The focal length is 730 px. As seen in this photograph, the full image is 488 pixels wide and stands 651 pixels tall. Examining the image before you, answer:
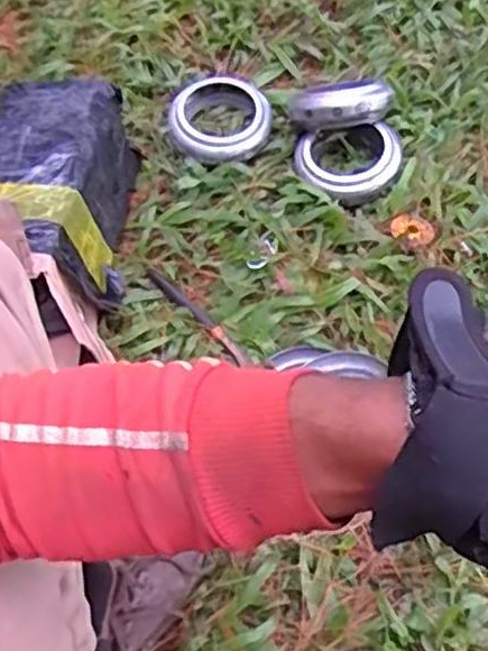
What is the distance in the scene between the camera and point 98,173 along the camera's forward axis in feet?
2.75

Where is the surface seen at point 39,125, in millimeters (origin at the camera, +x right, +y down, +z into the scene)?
(-232, -229, 843)

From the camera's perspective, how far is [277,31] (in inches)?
40.98

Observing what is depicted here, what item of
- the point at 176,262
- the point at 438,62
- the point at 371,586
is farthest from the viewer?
the point at 438,62

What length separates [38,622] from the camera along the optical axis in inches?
18.27

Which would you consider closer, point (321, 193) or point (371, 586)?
point (371, 586)

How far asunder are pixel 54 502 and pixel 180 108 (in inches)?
28.56

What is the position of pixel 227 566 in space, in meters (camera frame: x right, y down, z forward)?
(-0.014, 0.224, 0.705)

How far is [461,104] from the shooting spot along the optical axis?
0.92 m

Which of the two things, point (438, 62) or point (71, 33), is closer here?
point (438, 62)

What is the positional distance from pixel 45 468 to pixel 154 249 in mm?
581

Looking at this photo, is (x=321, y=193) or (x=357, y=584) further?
(x=321, y=193)

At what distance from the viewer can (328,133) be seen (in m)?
0.91

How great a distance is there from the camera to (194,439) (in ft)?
0.93

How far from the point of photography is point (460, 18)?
100.1cm

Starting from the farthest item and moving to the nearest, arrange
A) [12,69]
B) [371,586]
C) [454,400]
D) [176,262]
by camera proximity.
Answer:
[12,69], [176,262], [371,586], [454,400]

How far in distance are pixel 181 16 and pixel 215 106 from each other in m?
0.18

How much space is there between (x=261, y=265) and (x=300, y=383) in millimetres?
576

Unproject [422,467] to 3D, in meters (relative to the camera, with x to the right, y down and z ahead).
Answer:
(0.055, 0.043, 0.224)

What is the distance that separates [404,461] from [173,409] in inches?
4.09

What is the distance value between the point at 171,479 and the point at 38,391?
83 mm

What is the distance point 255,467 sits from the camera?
10.87 inches

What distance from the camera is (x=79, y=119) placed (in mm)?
824
